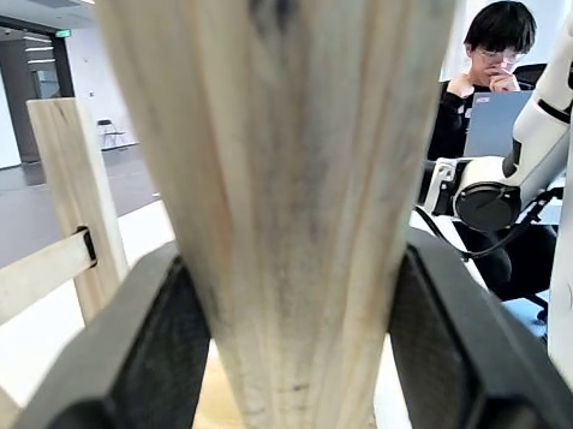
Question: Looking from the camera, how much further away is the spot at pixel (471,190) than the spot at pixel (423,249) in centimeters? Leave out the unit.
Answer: 33.5

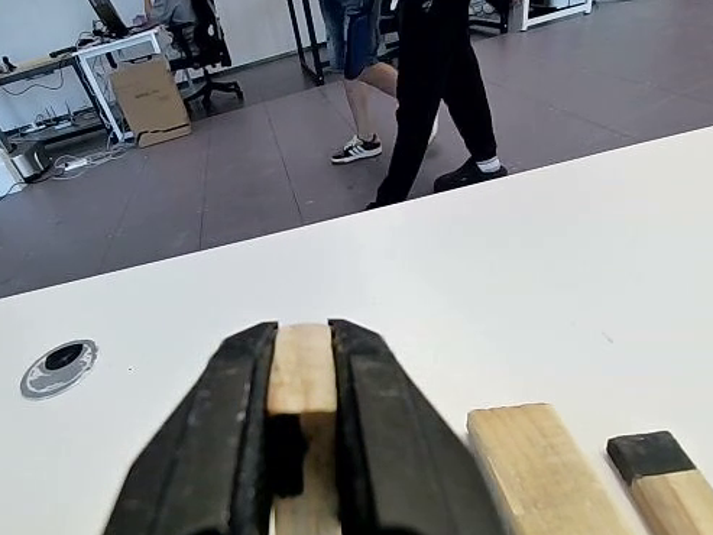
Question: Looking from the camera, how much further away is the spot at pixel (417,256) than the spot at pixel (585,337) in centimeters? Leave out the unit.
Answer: 8.4

